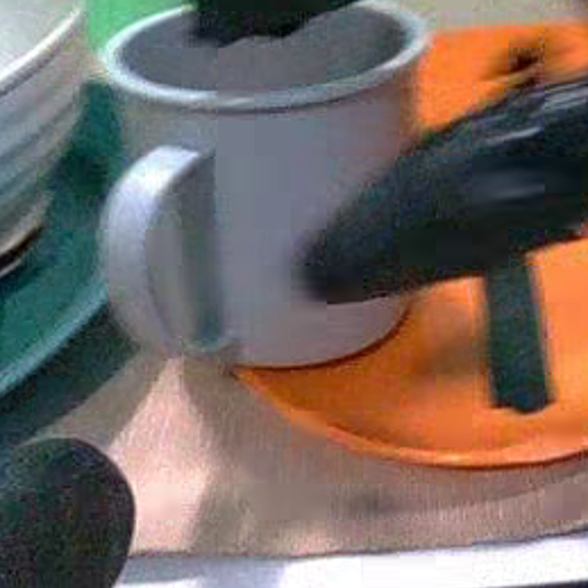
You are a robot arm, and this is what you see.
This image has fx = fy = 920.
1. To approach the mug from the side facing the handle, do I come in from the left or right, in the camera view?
left
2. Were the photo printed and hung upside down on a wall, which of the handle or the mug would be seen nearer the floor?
the mug
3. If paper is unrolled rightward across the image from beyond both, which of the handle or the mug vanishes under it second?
the mug
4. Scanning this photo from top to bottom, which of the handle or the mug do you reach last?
the handle
